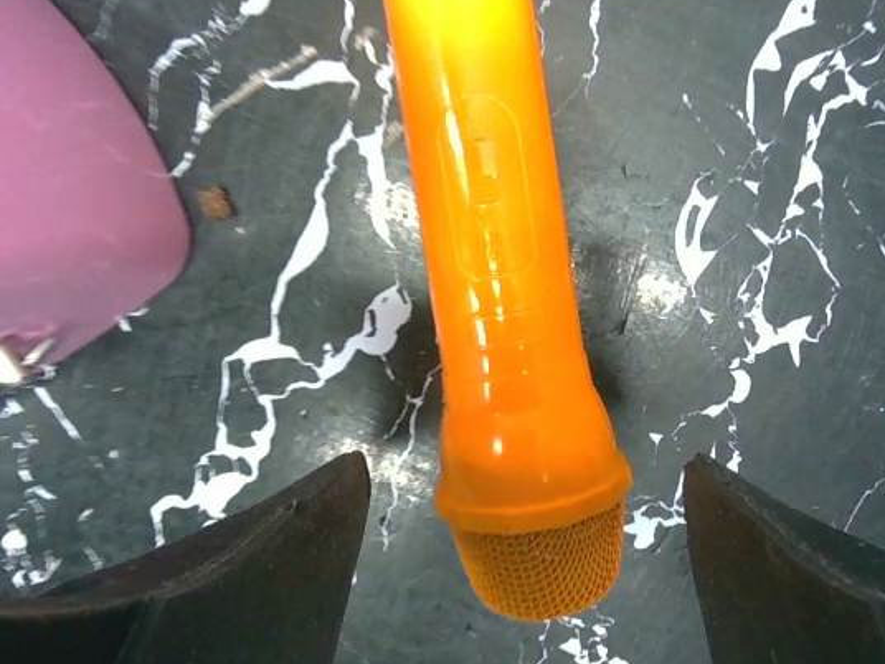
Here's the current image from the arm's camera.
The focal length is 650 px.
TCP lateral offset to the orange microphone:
0.1 in to the right
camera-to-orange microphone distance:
5.7 in
